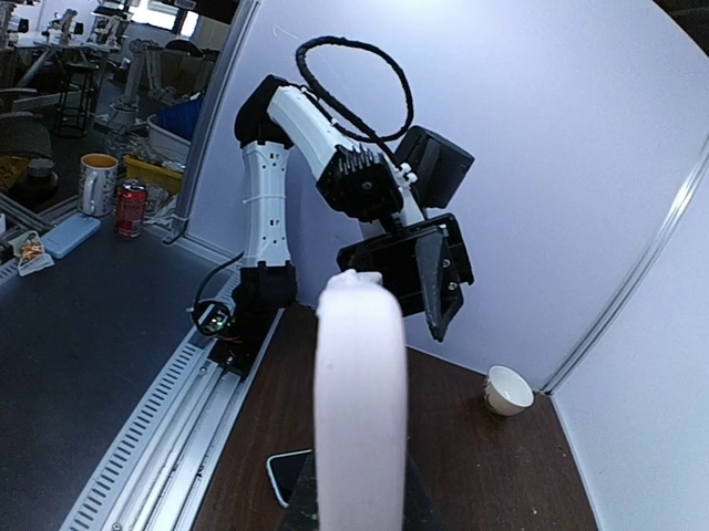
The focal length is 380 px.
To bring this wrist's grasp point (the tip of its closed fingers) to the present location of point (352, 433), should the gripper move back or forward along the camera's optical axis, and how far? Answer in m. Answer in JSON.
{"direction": "back", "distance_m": 0.041}

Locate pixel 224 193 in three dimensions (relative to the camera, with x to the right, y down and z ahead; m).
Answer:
(-0.283, -0.146, 0.744)

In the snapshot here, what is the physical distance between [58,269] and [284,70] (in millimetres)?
552

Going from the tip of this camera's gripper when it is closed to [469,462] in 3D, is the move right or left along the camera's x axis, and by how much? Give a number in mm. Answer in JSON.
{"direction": "right", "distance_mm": 186}

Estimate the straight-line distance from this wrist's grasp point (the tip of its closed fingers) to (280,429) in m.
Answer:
0.456

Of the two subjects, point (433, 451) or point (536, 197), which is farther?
point (536, 197)

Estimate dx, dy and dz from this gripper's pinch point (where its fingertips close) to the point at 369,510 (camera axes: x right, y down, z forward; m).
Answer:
(0.000, -0.017, -0.044)

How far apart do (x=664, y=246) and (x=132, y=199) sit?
1179 mm

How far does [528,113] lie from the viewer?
2.071 ft

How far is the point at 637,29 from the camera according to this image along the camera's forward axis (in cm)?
52.0

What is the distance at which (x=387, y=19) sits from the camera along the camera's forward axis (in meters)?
0.578

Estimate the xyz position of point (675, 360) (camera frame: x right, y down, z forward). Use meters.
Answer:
(0.640, 0.198, 0.558)

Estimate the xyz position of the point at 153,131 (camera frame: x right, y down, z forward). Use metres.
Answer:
(-0.543, -0.347, 0.847)

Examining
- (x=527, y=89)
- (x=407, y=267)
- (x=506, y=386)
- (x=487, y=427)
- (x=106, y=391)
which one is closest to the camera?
(x=407, y=267)

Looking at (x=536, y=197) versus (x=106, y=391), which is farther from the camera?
(x=536, y=197)

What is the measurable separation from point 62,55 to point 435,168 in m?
3.985

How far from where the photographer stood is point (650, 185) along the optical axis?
2.169 ft

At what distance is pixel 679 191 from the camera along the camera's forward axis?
0.656m

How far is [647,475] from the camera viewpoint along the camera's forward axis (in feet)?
1.616

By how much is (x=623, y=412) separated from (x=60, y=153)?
140.98 inches

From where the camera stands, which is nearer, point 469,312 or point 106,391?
point 106,391

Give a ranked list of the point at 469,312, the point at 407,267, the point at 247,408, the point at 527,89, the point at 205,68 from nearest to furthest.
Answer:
the point at 407,267
the point at 247,408
the point at 527,89
the point at 469,312
the point at 205,68

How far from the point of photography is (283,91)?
1.566 ft

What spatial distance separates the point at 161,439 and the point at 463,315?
662mm

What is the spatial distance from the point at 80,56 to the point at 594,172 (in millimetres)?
4175

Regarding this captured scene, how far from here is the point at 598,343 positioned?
0.801 m

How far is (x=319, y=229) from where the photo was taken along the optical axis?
0.766 m
